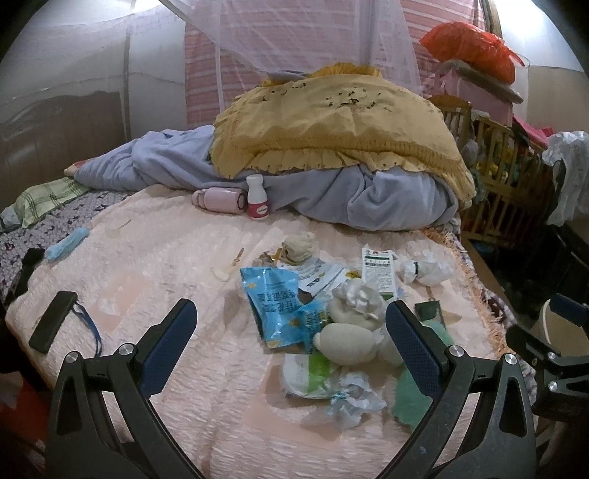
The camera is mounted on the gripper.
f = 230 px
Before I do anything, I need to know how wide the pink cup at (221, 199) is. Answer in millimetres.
roughly 68 millimetres
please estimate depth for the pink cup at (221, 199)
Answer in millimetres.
roughly 563 millimetres
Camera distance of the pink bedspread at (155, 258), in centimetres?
roughly 40.9 centimetres
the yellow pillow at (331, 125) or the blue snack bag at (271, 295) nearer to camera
the blue snack bag
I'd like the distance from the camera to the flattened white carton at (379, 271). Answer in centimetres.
roughly 31.8 centimetres
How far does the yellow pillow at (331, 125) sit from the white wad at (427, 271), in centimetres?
roughly 35.0 centimetres
